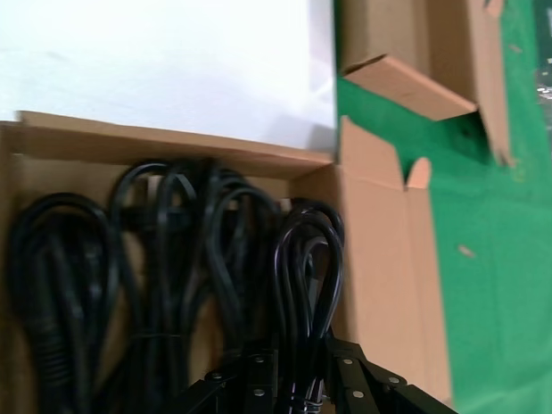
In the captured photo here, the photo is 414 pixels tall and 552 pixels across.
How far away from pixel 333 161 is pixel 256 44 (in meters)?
0.12

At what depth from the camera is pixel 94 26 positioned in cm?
21.0

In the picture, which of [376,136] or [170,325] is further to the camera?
[376,136]

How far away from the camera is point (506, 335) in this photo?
18.92 inches

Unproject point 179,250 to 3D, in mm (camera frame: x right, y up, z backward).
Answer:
(-57, -25, -206)

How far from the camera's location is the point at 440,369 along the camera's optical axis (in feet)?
1.24

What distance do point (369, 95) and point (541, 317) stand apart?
479 mm

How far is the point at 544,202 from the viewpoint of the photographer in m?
0.62

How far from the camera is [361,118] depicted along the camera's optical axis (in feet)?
1.18

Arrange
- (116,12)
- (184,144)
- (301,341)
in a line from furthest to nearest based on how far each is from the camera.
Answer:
(116,12), (184,144), (301,341)

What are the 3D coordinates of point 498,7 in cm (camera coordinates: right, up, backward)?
(37.9, 34.1, -58.3)

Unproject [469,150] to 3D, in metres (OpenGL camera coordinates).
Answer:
(0.276, 0.081, -0.490)

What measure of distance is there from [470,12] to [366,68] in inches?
8.60

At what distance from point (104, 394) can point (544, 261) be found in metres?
0.69

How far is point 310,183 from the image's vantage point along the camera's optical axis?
0.26 metres

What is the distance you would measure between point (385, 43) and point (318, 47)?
5.04 inches

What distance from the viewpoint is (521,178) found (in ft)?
1.90

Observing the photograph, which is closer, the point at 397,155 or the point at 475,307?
the point at 397,155

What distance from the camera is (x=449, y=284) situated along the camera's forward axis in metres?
0.42

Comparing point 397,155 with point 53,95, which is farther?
point 397,155

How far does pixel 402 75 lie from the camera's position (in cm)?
32.9

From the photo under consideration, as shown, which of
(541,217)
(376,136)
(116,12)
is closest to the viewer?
(116,12)

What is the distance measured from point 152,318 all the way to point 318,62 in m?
0.25
